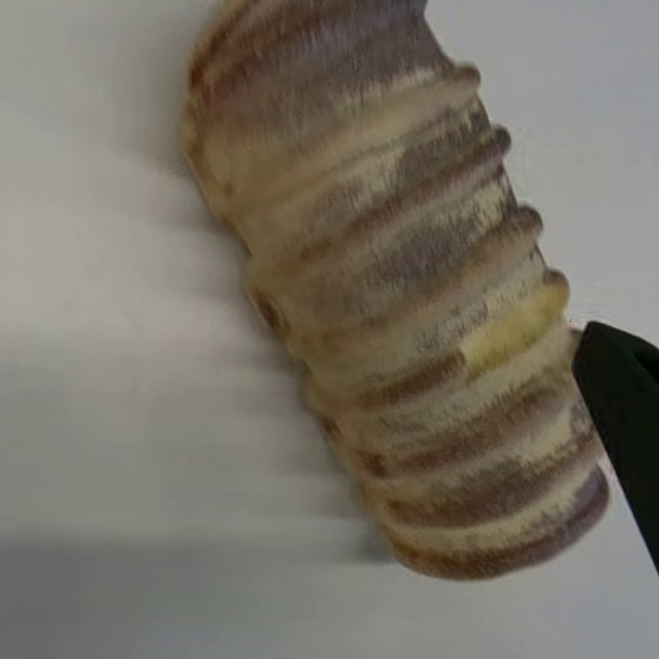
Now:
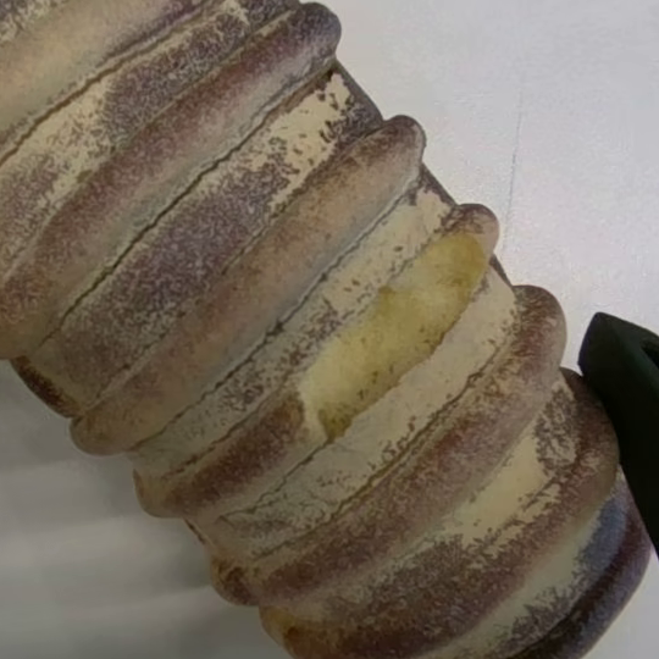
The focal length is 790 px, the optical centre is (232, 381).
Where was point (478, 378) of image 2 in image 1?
[550, 370]
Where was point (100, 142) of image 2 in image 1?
[391, 180]
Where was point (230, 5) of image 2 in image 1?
[465, 118]
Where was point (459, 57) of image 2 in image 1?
[537, 172]
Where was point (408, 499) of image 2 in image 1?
[505, 427]
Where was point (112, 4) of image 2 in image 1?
[415, 103]
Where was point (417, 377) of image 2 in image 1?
[519, 360]
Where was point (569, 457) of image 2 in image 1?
[585, 429]
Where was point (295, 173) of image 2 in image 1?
[481, 225]
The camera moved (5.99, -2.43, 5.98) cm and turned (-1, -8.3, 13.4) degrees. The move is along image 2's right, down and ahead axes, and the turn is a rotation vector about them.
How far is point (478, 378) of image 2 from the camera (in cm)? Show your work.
Match in image 1: (550, 370)
Lens distortion: small
Without the rotation = (550, 370) rotated by (1, 8.3, -13.4) degrees = (678, 262)
Parallax in x = 678 - 478 = 200 px
Pixels from centre = 678 - 232 = 446 px
Depth = (focal length * move right - pixels from centre * move ahead) / parallax = (790 * 5.99 - 446 * 5.98) / 200 = (4732.1 - 2667.08) / 200 = 2065.02 / 200 = 10.3 cm
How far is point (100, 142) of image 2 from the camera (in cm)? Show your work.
Match in image 1: (391, 180)
Lens distortion: small
Without the rotation = (391, 180) rotated by (1, 8.3, -13.4) degrees = (459, 111)
Parallax in x = 459 - 100 = 359 px
Pixels from centre = 459 - 232 = 227 px
Depth = (focal length * move right - pixels from centre * move ahead) / parallax = (790 * 5.99 - 227 * 5.98) / 359 = (4732.1 - 1357.46) / 359 = 3374.64 / 359 = 9.4 cm
